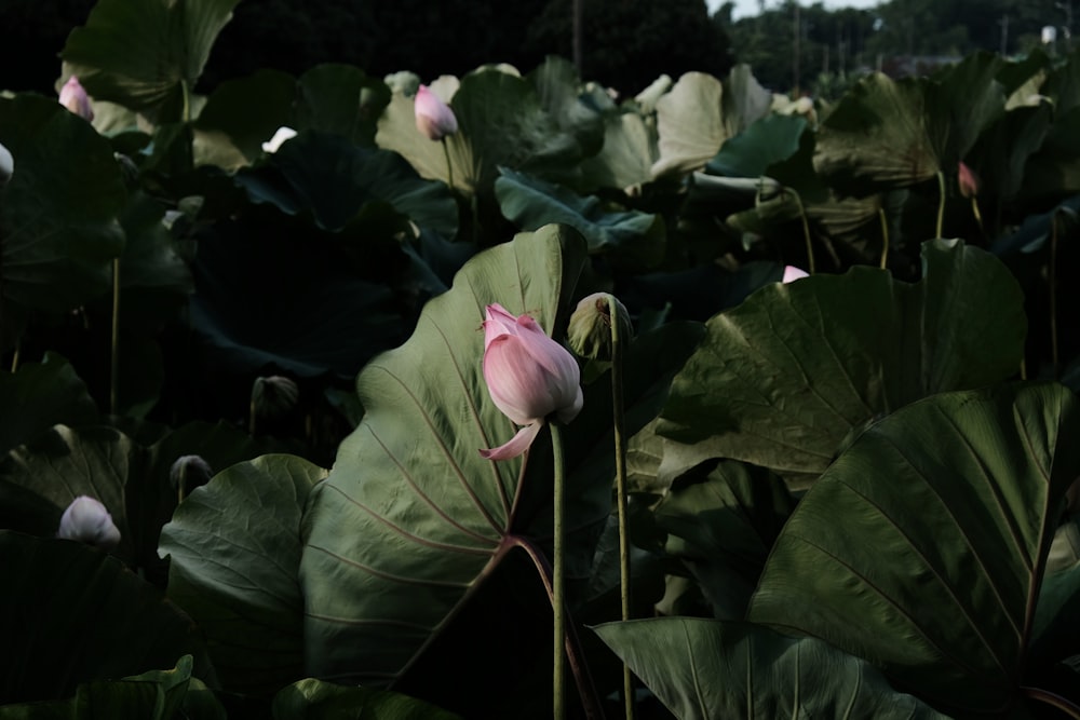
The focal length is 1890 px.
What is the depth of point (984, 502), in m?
1.569
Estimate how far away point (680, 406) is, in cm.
207.8
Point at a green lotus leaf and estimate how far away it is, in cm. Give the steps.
Location: (448, 481)
Edges: (332, 676), (584, 245)
Span in the image = sqrt((584 - 332)**2 + (676 - 245)**2) = 499 px
Actual span ~ 44.9 cm
Depth = focal length * actual span / span in the image = 1890 * 44.9 / 499 = 170.1 cm
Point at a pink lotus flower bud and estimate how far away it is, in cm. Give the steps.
Location: (527, 377)
Edges: (501, 306), (531, 444)
Span in the image = sqrt((531 - 501)**2 + (444 - 306)**2) = 141 px
Actual span ~ 11.3 cm
Depth = focal length * actual span / span in the image = 1890 * 11.3 / 141 = 151.5 cm
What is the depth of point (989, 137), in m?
2.994
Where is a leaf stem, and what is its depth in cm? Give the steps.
Location: (115, 340)
Edges: (113, 413), (117, 257)
Span in the image = sqrt((117 - 113)**2 + (413 - 257)**2) = 156 px
Actual span ~ 22.5 cm
Depth = focal length * actual span / span in the image = 1890 * 22.5 / 156 = 272.6 cm
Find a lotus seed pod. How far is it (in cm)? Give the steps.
Location: (597, 326)
Edges: (580, 355), (615, 297)
Span in the image = sqrt((615 - 580)**2 + (355 - 297)**2) = 68 px
Actual span ~ 5.8 cm
Depth = focal length * actual span / span in the image = 1890 * 5.8 / 68 = 161.2 cm
